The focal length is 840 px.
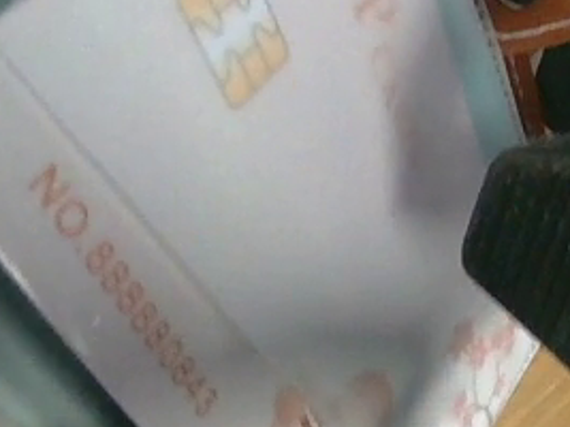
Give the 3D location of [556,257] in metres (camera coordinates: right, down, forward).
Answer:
(0.027, 0.004, 0.081)

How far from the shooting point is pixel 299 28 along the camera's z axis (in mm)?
80

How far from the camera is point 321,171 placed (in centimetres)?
8.5

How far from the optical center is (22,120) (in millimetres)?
64

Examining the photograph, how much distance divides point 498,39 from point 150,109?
0.05m

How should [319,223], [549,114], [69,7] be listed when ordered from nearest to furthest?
[69,7] < [319,223] < [549,114]

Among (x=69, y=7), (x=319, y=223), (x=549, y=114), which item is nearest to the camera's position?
(x=69, y=7)

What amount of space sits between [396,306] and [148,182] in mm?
37

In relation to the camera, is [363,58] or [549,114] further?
[549,114]

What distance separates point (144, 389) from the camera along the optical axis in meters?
0.07

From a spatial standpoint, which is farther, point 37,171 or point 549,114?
point 549,114

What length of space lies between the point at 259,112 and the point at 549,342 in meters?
0.04

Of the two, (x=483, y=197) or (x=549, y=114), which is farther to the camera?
(x=549, y=114)

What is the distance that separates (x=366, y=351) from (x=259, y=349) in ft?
0.05

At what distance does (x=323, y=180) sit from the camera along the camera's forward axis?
3.38 inches

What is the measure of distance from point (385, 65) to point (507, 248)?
2.3 centimetres

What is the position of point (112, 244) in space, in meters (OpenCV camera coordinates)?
(-0.014, 0.003, 0.070)

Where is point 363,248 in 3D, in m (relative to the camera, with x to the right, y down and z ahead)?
(0.009, 0.004, 0.091)

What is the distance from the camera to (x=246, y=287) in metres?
0.08

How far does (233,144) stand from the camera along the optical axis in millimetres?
77

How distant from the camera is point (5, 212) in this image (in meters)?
0.06

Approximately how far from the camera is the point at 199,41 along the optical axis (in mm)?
73
